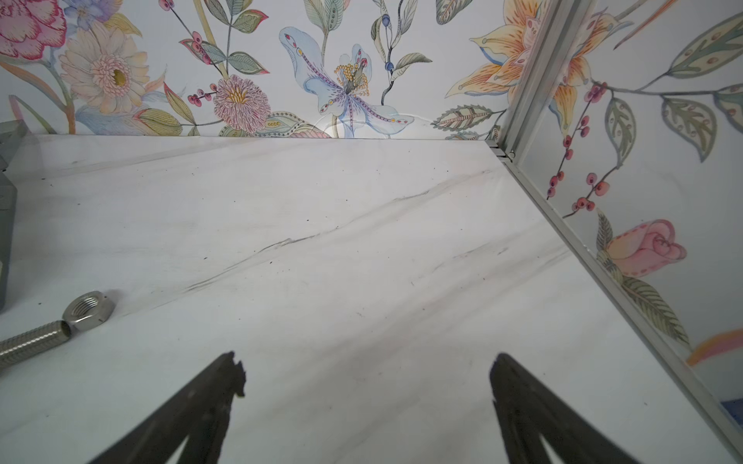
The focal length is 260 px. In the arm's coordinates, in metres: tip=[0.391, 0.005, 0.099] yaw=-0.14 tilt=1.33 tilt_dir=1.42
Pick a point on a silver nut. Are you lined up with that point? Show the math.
Silver nut: at (89, 311)
Going straight down, the gripper lands at: (353, 435)
Error right in the picture ≈ -0.193 m
Error up in the picture ≈ 0.065 m
Picture right, in the arm's axes = (cos(yaw), sin(yaw)) = (cos(-0.14), sin(-0.14)) = (0.990, -0.140)
Picture up, in the arm's axes = (-sin(yaw), cos(yaw)) = (0.140, 0.990)
Move = error right · picture right + error up · picture up = -0.193 · (0.990, -0.140) + 0.065 · (0.140, 0.990) = (-0.182, 0.091) m
Target = tip + move = (0.391, 0.005) + (-0.182, 0.091) = (0.209, 0.096) m
Distance to move = √((-0.182)² + 0.091²) = 0.203 m
Lined up (within 0.02 m)? 0.203 ≥ 0.02, so no
